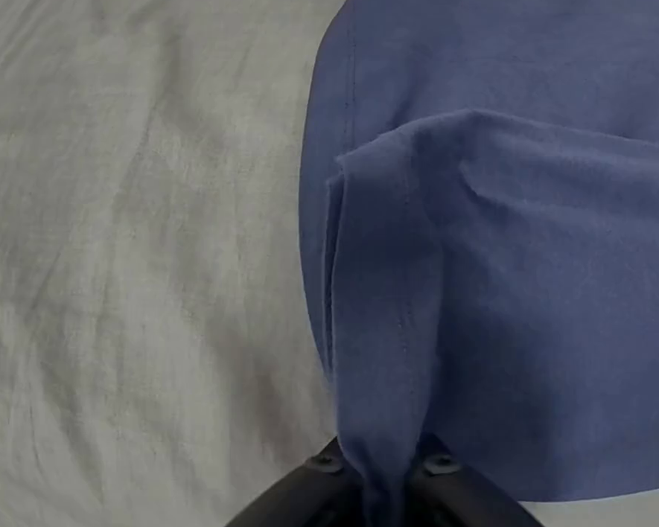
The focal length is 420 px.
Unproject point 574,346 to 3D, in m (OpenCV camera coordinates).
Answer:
(0.077, 0.027, 0.117)

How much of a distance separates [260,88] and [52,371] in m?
0.14

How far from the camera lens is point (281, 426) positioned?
0.12 m

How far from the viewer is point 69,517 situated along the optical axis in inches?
4.38

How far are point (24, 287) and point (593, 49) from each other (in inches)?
11.30

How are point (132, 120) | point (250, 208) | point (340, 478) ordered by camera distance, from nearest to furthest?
point (340, 478)
point (250, 208)
point (132, 120)

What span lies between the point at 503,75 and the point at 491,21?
0.05m

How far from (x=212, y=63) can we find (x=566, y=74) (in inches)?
6.75

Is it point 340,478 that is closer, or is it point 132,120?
point 340,478

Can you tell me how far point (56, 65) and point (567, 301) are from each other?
1.009 feet

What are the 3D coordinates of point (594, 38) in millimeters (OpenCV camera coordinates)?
(137, -121, 172)

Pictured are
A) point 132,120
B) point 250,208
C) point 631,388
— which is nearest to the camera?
point 631,388

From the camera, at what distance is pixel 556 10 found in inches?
7.25

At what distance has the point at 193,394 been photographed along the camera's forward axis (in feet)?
0.41

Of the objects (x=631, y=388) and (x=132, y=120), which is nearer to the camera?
(x=631, y=388)

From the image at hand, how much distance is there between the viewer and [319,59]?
0.590 feet

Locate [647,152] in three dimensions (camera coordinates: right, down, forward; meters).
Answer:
(0.125, -0.045, 0.132)

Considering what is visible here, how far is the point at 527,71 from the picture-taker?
16.4 centimetres

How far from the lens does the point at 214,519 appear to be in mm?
109

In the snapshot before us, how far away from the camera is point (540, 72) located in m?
0.16

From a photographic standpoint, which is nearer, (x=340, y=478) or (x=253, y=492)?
(x=340, y=478)

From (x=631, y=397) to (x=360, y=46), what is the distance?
17.9cm

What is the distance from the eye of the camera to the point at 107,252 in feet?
0.49
